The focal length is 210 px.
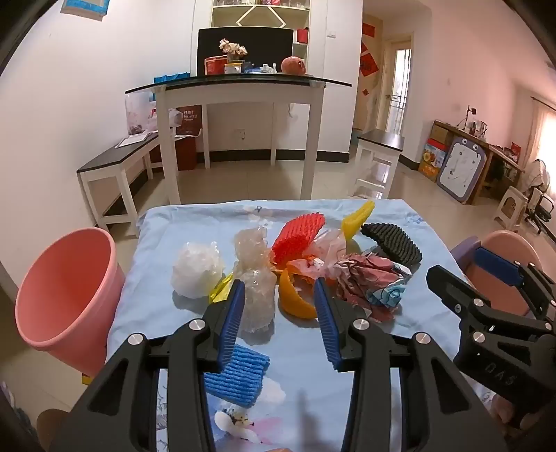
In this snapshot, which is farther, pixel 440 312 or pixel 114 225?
pixel 114 225

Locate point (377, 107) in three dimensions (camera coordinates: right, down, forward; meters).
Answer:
(1.584, -1.959, 2.783)

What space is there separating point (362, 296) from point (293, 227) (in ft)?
0.395

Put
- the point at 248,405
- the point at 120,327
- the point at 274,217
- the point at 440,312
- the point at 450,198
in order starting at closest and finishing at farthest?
the point at 248,405 < the point at 120,327 < the point at 440,312 < the point at 274,217 < the point at 450,198

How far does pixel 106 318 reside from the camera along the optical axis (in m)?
0.169

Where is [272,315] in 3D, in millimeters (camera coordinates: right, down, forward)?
(-6, 81, 190)

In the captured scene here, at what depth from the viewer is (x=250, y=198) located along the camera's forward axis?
139.6 centimetres

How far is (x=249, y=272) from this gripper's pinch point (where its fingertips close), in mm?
72

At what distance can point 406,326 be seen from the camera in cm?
19.4

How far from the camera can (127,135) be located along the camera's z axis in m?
1.189

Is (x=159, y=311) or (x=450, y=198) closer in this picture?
(x=159, y=311)

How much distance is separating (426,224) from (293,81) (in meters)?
0.621

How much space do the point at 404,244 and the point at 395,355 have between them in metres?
0.247

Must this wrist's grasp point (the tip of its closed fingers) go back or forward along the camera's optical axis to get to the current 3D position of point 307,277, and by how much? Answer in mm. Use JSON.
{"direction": "forward", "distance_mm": 92}

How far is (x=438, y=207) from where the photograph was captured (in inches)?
62.20

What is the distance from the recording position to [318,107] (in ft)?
2.370

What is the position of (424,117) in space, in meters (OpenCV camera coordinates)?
(1.771, -1.360, 1.899)

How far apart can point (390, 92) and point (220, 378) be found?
3.771m

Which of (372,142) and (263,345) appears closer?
(263,345)

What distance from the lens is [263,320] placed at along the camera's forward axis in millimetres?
184

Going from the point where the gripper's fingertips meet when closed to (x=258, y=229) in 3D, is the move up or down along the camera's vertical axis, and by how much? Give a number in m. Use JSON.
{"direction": "up", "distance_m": 0.034}

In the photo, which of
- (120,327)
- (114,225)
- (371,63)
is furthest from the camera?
(371,63)

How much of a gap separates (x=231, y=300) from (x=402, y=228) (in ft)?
1.178

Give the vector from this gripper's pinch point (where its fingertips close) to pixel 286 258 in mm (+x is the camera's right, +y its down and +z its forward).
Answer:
(9, -1, 115)

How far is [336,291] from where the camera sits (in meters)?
0.234

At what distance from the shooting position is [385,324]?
200 millimetres

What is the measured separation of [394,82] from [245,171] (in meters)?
2.818
